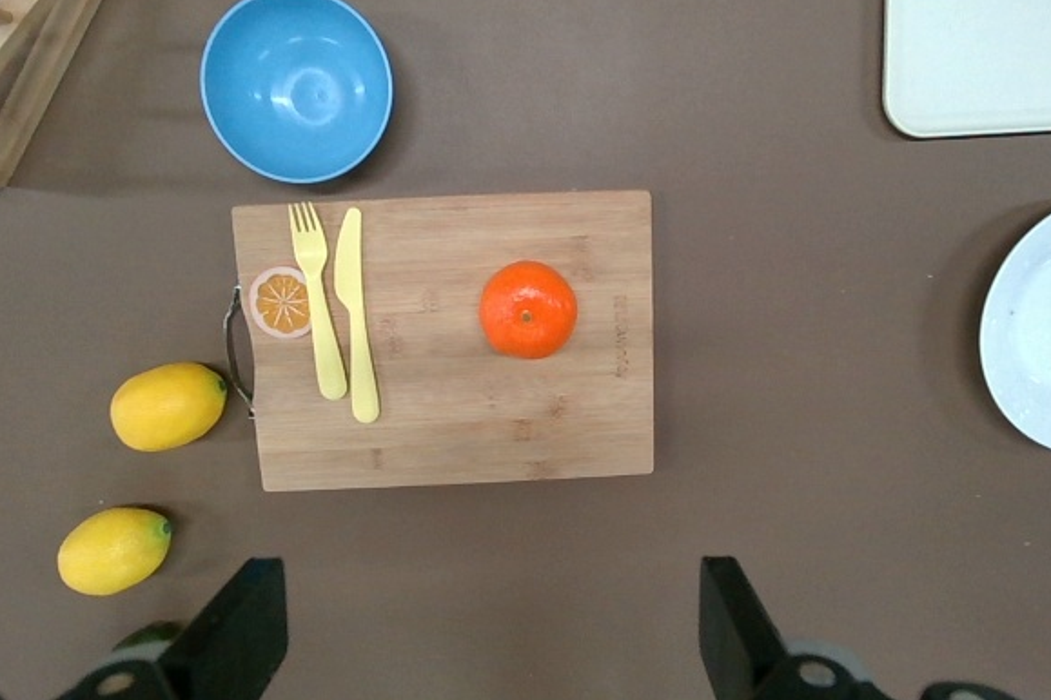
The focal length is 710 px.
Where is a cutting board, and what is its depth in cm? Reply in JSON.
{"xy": [471, 416], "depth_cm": 58.0}
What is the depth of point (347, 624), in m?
0.62
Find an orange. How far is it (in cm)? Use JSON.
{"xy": [527, 309], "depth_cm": 50.9}
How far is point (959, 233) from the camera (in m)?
0.58
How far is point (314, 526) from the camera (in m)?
0.60
